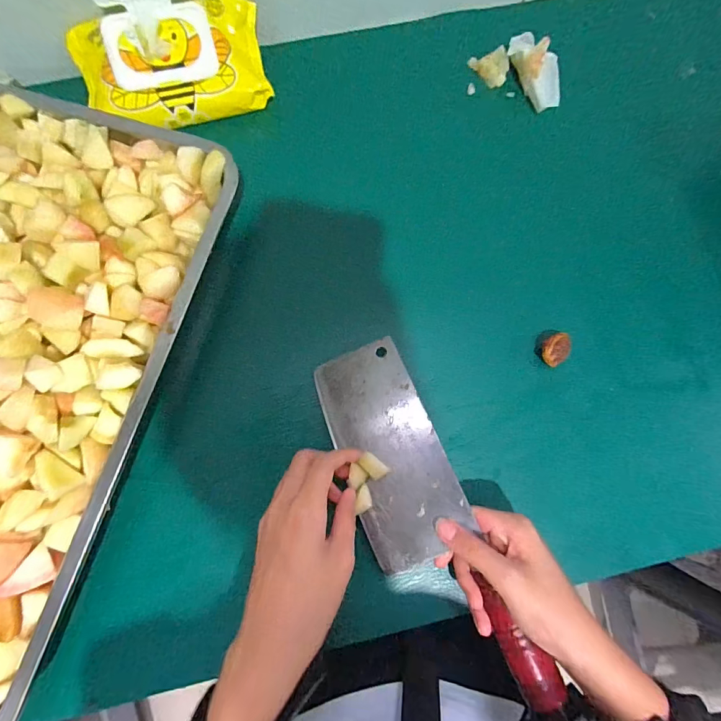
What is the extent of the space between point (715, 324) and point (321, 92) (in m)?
0.47

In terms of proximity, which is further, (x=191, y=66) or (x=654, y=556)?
(x=191, y=66)

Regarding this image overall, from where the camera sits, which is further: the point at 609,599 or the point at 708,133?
the point at 609,599

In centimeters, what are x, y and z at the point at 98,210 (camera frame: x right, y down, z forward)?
(-22.0, -12.7, 33.2)

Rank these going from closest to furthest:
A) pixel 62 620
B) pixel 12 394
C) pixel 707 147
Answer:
pixel 12 394 → pixel 62 620 → pixel 707 147

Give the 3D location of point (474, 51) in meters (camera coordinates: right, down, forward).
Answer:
(0.125, -0.336, 0.430)

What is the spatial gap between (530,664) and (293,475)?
0.20 metres

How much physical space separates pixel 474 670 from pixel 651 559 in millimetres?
186

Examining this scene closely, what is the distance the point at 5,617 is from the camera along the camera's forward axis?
0.897ft

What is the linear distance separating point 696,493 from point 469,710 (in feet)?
0.89

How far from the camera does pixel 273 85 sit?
16.48 inches

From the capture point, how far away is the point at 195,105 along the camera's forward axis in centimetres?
39.2

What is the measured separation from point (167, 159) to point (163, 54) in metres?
0.11

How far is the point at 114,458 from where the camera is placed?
0.990 ft

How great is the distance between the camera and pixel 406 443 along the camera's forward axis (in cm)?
32.5

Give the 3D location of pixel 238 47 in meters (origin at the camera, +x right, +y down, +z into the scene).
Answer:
(-0.121, -0.312, 0.393)

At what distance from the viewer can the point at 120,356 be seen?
0.32m

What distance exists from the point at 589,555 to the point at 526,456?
0.09 metres

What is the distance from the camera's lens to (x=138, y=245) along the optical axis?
33.3cm

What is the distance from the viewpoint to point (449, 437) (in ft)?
1.18

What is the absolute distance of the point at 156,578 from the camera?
35.3cm

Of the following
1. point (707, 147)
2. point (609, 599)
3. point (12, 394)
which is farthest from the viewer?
point (609, 599)

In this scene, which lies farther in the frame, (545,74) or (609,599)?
(609,599)
